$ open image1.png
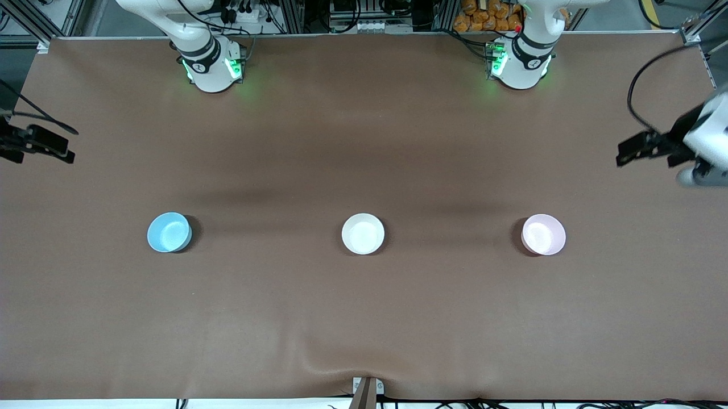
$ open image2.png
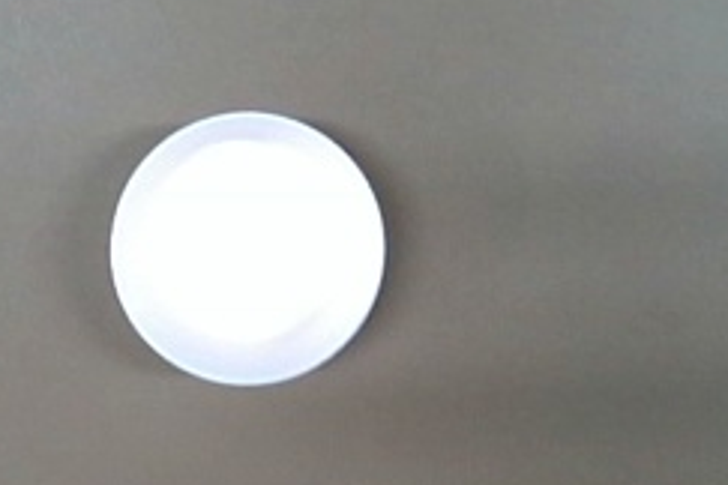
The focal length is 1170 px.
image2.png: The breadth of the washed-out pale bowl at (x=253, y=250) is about 12.4cm.
